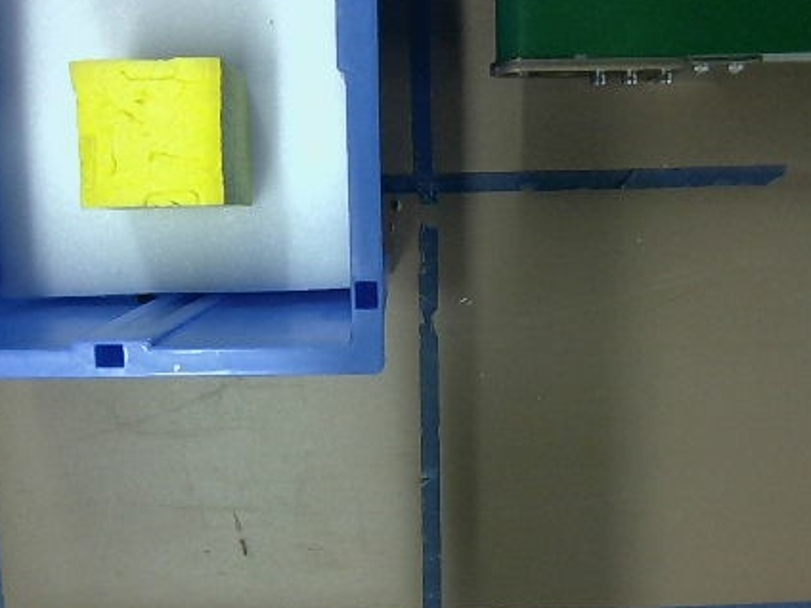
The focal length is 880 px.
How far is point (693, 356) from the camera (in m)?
0.465
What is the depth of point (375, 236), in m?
0.321
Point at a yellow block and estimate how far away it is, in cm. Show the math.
Position in the image: (146, 113)
Edges: (146, 61), (152, 204)
Size in the image = √((152 − 146)² + (204 − 61)²) = 143 px
Real size ≈ 5.7 cm
Depth = focal length × real size ÷ size in the image = 880 × 5.7 ÷ 143 = 35.1 cm
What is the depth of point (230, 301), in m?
0.429
